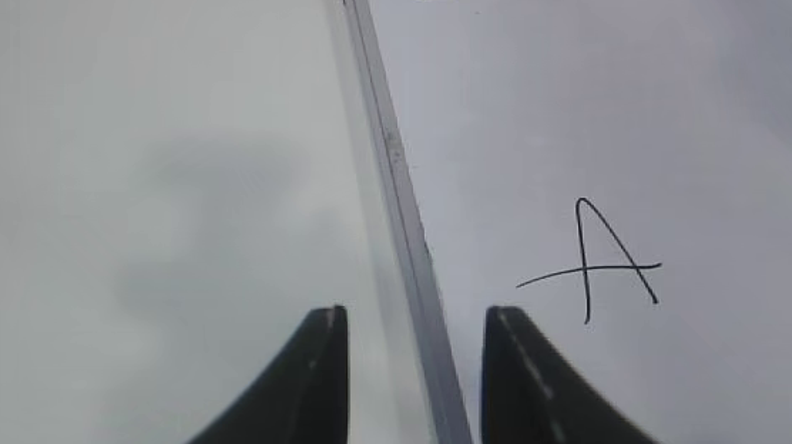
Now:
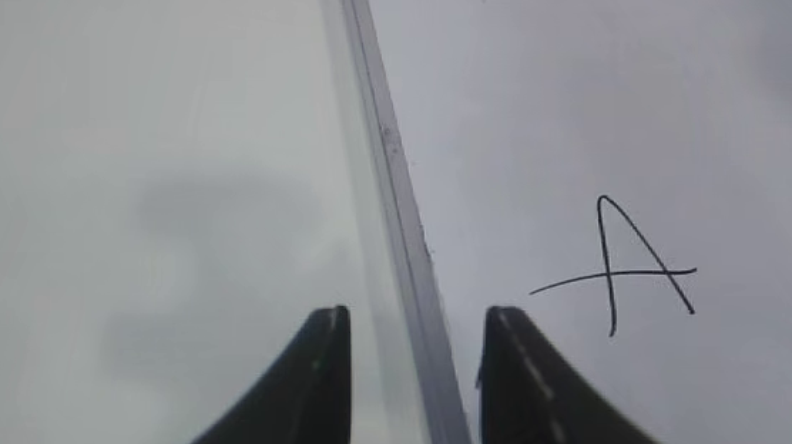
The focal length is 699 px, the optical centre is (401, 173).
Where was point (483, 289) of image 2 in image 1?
[476, 282]
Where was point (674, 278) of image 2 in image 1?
[641, 272]
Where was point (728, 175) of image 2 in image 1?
[693, 178]
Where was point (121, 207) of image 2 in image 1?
[154, 208]
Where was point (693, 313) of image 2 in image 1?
[656, 303]
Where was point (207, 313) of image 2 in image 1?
[235, 305]
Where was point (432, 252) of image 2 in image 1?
[431, 249]
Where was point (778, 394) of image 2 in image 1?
[727, 373]
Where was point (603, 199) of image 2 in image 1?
[581, 201]
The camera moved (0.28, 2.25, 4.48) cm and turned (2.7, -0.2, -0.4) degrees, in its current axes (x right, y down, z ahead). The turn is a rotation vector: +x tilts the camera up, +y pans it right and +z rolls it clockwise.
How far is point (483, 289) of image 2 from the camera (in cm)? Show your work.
In image 1: (476, 282)
Lens distortion: small
Corrected for the turn = (476, 282) rotated by (-2.7, 0.2, 0.4) degrees = (478, 317)
Disparity in y = 317 - 289 = 28 px
Pixels from centre = 317 - 173 = 144 px
Depth = (focal length × move down - pixels from centre × move ahead) / disparity = (699 × 2.25 - 144 × 4.48) / 28 = (1572.75 - 645.12) / 28 = 927.63 / 28 = 33.1 cm
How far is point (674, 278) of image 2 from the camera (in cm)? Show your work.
In image 1: (641, 272)
Lens distortion: small
Corrected for the turn = (641, 272) rotated by (-2.7, 0.2, 0.4) degrees = (645, 308)
Disparity in y = 308 - 278 = 30 px
Pixels from centre = 308 - 173 = 135 px
Depth = (focal length × move down - pixels from centre × move ahead) / disparity = (699 × 2.25 - 135 × 4.48) / 30 = (1572.75 - 604.8) / 30 = 967.95 / 30 = 32.3 cm
